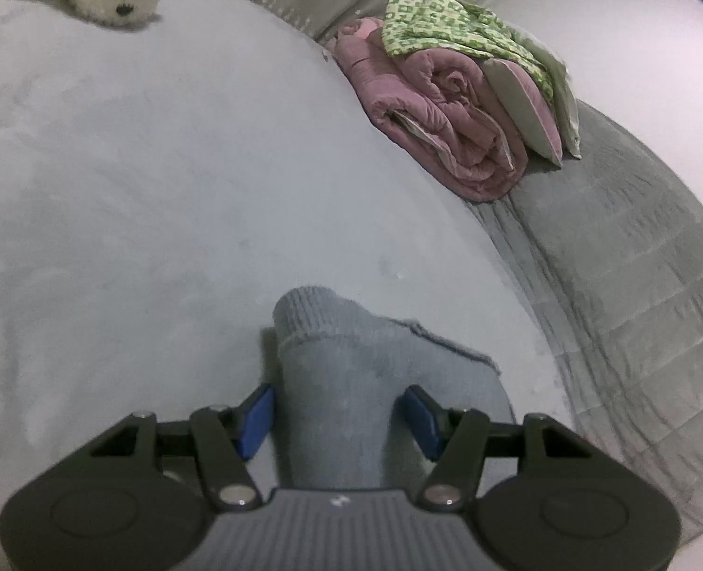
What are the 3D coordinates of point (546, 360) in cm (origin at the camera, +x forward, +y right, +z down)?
(60.4, 38.8, 14.2)

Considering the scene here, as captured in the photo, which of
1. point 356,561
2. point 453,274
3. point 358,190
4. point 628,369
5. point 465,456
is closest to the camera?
point 356,561

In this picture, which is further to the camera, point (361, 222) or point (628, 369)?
point (628, 369)

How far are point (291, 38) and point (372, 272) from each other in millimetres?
856

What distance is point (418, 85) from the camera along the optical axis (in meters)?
0.71

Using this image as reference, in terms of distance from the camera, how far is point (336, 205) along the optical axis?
30.7 centimetres

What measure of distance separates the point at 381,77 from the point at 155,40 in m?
0.61

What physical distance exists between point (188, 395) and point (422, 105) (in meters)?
0.79

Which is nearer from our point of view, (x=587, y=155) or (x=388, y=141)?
(x=388, y=141)

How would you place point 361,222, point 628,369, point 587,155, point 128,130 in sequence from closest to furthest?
point 128,130 → point 361,222 → point 628,369 → point 587,155

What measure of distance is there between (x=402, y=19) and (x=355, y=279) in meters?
0.96

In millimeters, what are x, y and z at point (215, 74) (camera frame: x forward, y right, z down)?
(301, -139, -226)

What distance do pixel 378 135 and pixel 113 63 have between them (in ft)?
1.84

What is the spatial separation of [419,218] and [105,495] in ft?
1.60

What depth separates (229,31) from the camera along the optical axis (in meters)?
0.44

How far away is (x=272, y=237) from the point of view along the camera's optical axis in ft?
0.69

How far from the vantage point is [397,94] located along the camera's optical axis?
0.70 metres

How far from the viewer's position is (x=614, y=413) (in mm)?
547

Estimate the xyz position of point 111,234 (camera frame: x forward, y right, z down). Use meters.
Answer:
(0.125, -0.104, -0.024)

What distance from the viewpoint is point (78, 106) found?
141 millimetres

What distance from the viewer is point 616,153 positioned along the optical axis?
79.7 cm

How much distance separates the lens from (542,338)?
2.201 feet

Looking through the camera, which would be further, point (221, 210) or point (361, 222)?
point (361, 222)
